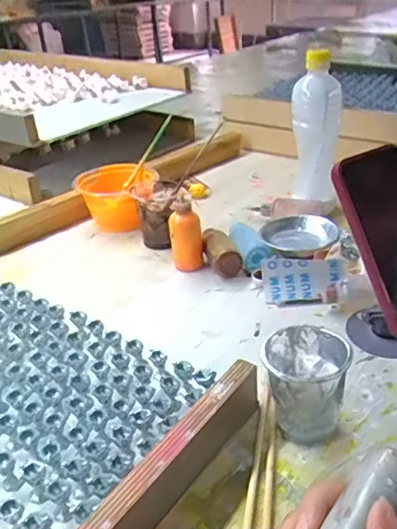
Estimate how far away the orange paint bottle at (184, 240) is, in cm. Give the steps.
Edge pixels: (181, 200), (190, 272)
Real size ≈ 8.8 cm
Apparent size = sqrt((190 - 181)^2 + (272 - 200)^2) = 73 px
Focal length ≈ 520 px
Depth = focal length * real size / apparent size = 520 * 8.8 / 73 = 62.7 cm
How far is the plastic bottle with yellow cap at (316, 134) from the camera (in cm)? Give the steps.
Edge pixels: (316, 48), (316, 201)
Real size ≈ 21.6 cm
Apparent size = 201 - 48 = 153 px
Depth = focal length * real size / apparent size = 520 * 21.6 / 153 = 73.4 cm
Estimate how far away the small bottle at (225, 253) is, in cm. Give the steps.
Edge pixels: (204, 230), (235, 277)
Real size ≈ 7.1 cm
Apparent size = sqrt((235 - 204)^2 + (277 - 230)^2) = 56 px
Depth = focal length * real size / apparent size = 520 * 7.1 / 56 = 65.9 cm
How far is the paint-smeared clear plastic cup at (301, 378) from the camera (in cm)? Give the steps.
Edge pixels: (306, 324), (306, 445)
Real size ≈ 9.5 cm
Apparent size = 445 - 324 = 121 px
Depth = focal length * real size / apparent size = 520 * 9.5 / 121 = 40.8 cm
